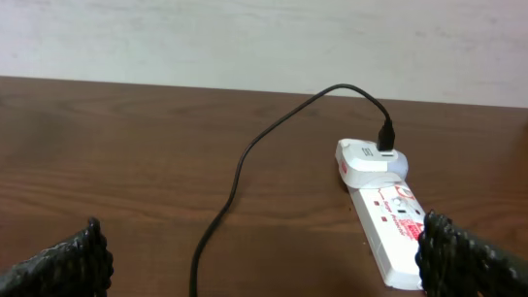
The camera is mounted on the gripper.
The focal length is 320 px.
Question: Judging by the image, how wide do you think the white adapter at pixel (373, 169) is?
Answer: roughly 6.2 cm

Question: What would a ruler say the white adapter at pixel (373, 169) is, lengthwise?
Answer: roughly 15.2 cm

